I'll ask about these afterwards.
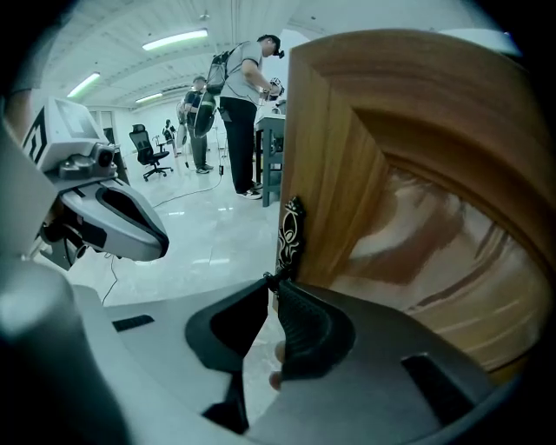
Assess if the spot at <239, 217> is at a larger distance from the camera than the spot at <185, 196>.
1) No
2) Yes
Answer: 1
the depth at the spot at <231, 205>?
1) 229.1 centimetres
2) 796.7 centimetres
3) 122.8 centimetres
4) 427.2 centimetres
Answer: 3
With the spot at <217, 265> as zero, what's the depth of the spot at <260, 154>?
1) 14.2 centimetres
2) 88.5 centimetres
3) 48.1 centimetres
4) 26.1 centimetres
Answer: 2
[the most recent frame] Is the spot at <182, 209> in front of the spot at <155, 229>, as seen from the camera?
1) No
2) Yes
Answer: 1
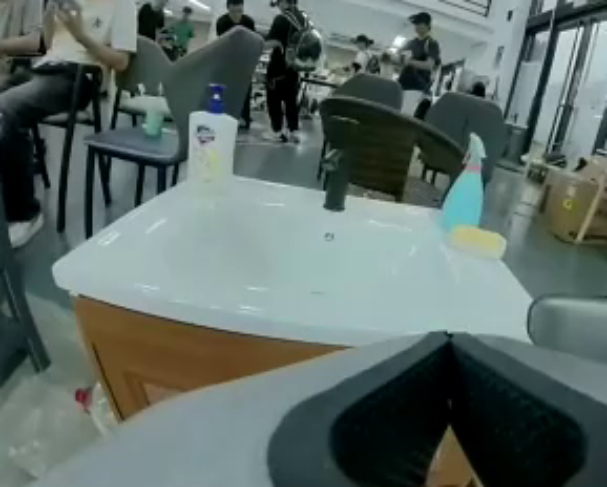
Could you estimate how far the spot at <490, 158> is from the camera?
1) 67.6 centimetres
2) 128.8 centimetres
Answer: 2
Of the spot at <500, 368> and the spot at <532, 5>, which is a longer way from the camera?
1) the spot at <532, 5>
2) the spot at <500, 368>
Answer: 1
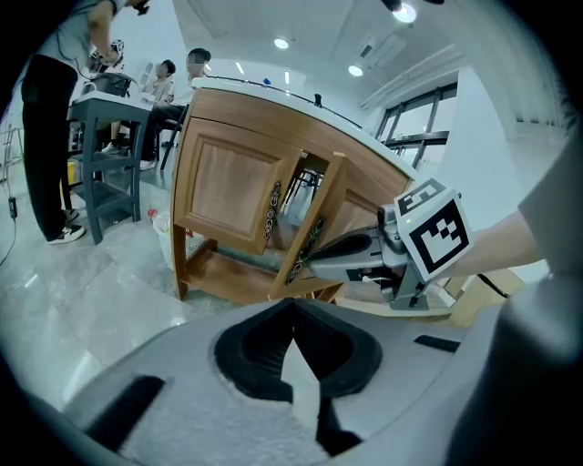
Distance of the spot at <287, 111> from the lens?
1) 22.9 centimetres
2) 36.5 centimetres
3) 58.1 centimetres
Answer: 1
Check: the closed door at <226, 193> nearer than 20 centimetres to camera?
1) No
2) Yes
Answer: 1
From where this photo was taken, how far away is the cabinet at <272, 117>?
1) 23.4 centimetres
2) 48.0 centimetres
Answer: 1
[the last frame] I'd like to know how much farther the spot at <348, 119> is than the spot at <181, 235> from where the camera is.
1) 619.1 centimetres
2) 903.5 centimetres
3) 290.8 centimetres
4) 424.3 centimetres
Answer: 4
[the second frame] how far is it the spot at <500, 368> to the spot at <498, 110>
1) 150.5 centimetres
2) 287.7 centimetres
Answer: 1
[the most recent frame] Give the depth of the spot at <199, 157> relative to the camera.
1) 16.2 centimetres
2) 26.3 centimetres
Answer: 2
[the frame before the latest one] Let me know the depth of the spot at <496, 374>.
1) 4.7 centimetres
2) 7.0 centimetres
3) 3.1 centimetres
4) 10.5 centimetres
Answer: 2
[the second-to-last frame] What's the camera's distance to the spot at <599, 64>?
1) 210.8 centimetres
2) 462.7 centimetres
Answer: 1
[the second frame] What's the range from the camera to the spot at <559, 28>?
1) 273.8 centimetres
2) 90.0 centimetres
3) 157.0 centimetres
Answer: 1
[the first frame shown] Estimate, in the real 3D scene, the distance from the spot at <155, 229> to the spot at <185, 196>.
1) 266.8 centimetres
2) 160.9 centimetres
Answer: 2
